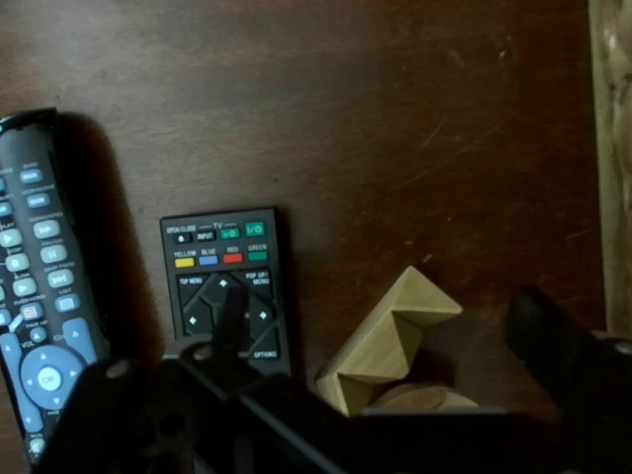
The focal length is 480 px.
- depth of the spot at pixel (x=476, y=282)
a) 19 cm
b) 28 cm
- a
- Depth estimate for the longer remote at (x=17, y=263), please.
a) 17 cm
b) 42 cm
c) 27 cm
- a
- Distance of the small remote at (x=224, y=277) from the lens?
a) 28 cm
b) 18 cm
c) 11 cm
- b
- From where this photo was taken, how far away is the dark reddish-brown worktop at (x=393, y=131)?
a) 13 cm
b) 19 cm
c) 6 cm
d) 9 cm
- b
- Estimate the real-world distance between the spot at pixel (x=50, y=256) and the small remote at (x=224, y=277).
a) 6 cm
b) 41 cm
c) 22 cm
d) 12 cm
- a
- In this picture, how far from the camera is the spot at pixel (x=320, y=220)?
a) 7 cm
b) 12 cm
c) 19 cm
- c
- Work out how far the spot at pixel (x=482, y=390) is from the camera's viewpoint.
a) 20 cm
b) 40 cm
- a
